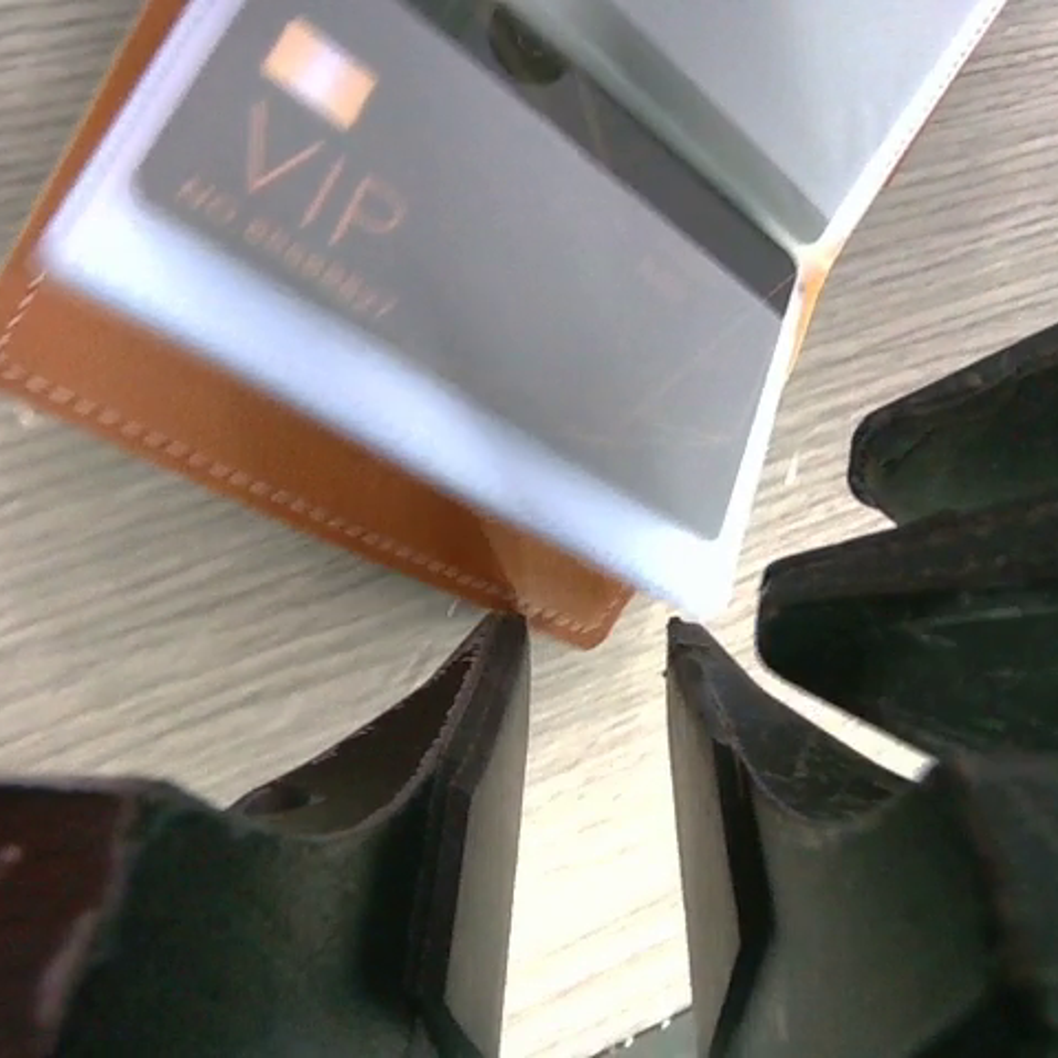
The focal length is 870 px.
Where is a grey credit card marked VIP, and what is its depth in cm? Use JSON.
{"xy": [355, 159], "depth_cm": 10.0}
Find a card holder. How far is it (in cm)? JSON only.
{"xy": [42, 342], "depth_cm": 10.4}
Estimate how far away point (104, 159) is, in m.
0.087
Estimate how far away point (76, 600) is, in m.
0.129
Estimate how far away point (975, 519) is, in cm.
6.9
